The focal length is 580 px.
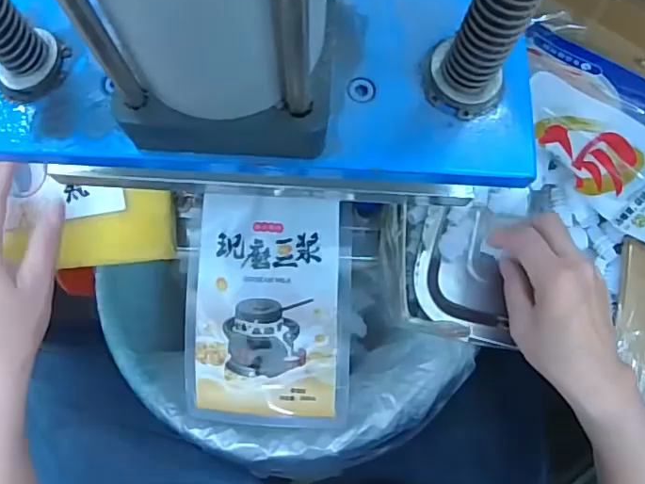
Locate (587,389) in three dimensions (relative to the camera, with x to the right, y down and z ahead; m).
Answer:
(0.167, 0.097, 0.333)

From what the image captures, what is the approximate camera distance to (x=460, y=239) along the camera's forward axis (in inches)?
16.52

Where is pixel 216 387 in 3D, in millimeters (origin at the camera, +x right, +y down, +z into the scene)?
(-70, 98, 376)

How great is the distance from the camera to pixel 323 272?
1.256 ft

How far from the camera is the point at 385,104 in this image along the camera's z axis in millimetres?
216

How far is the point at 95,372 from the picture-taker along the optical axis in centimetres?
51.7

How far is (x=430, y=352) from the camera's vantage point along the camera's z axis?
52.2 cm

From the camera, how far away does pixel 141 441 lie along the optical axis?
19.38 inches

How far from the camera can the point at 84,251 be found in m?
0.416

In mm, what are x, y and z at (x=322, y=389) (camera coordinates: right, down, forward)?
(0, 98, 376)

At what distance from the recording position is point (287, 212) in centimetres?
38.6

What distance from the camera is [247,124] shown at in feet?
0.619

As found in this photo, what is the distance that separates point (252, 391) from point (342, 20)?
0.248 m
